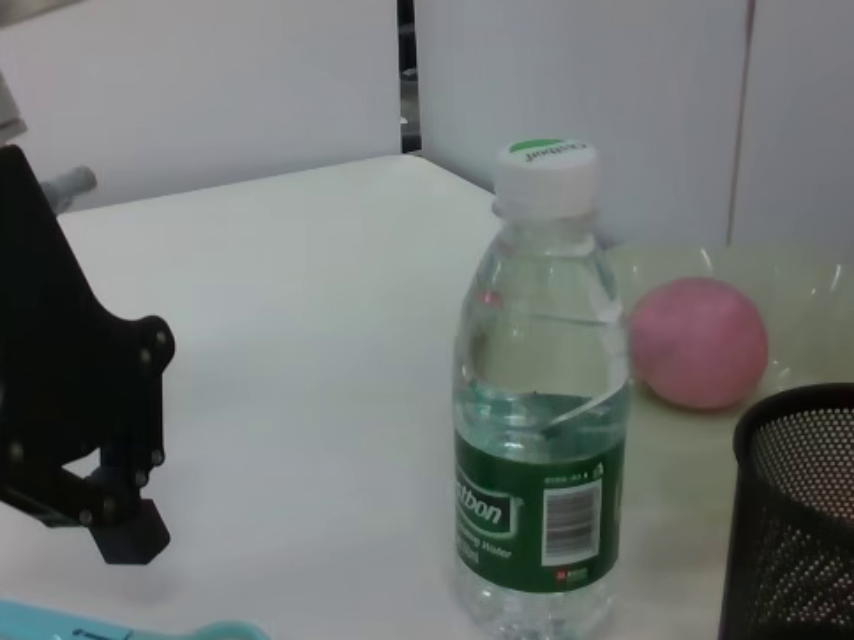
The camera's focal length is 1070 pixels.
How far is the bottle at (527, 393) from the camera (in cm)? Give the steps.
Real size ≈ 5.7 cm
Opposite edges: (454, 393), (629, 393)
Size in the image = 629 − 454 = 175 px
Distance = focal length × real size ÷ size in the image = 1070 × 5.7 ÷ 175 = 34.9 cm
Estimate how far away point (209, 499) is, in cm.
48.4
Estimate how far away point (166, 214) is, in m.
0.836
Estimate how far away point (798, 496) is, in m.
0.356
